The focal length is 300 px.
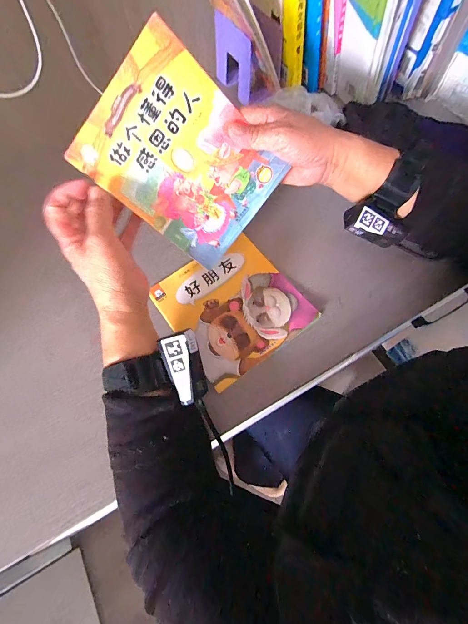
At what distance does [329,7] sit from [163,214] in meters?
0.408

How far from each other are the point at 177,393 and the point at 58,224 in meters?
0.205

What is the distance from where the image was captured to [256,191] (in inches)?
13.68

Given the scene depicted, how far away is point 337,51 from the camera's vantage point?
1.537 feet

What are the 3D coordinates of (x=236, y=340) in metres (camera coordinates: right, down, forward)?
(0.003, 0.036, 0.369)

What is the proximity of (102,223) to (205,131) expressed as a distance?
14.9 centimetres

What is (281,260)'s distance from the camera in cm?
41.1

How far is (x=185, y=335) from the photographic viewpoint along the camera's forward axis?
11.08 inches

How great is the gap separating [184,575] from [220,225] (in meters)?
0.325

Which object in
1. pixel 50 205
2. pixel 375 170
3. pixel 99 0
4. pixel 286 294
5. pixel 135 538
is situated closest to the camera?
pixel 135 538

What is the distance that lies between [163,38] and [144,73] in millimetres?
33

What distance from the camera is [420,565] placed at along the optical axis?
0.187 m

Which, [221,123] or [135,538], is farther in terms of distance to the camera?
[221,123]

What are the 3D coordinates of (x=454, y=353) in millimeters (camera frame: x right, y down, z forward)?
(213, 40, 286)

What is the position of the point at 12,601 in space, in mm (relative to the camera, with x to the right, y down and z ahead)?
(-541, 706, 722)

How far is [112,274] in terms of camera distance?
284 millimetres

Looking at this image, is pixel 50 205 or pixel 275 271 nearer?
pixel 50 205

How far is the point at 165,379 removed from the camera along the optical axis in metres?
0.289

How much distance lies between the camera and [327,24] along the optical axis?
1.474 feet

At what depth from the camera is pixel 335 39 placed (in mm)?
458

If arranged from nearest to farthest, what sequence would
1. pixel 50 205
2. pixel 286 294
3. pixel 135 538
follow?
pixel 135 538
pixel 50 205
pixel 286 294

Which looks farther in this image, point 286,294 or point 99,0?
point 99,0

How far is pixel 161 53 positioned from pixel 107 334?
0.270 metres
